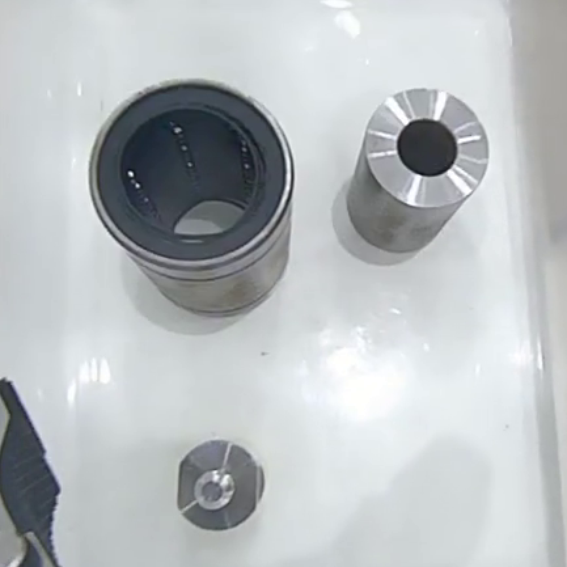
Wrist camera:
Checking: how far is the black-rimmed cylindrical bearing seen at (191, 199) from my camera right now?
By my estimate, the black-rimmed cylindrical bearing seen at (191, 199) is 22.1 cm from the camera.
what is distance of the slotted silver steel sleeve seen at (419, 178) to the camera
The slotted silver steel sleeve seen at (419, 178) sits 18.8 cm from the camera.
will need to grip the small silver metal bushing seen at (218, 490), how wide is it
The breadth of the small silver metal bushing seen at (218, 490) is about 2.5 cm.
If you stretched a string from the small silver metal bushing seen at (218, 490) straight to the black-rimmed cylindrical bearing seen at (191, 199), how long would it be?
Going straight from the small silver metal bushing seen at (218, 490) to the black-rimmed cylindrical bearing seen at (191, 199) covers 10.5 cm.
